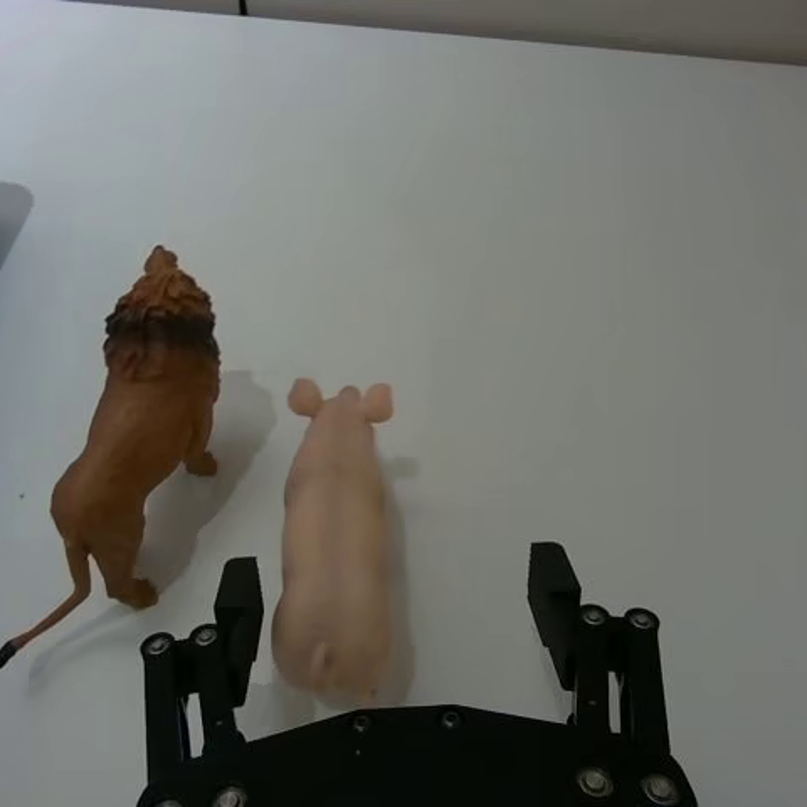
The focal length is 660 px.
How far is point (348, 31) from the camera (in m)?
0.375
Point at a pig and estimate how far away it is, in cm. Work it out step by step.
Location: (337, 535)
Opposite edges: (328, 694), (348, 387)
Span in pixels = sqrt((348 - 328)^2 + (694 - 387)^2) = 308 px
Physical span ≈ 9.2 cm
Depth = focal length * physical span / span in pixels = 660 * 9.2 / 308 = 19.7 cm
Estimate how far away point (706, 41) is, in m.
0.379
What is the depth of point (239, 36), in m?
0.373
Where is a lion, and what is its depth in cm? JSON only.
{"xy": [147, 441], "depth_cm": 18.6}
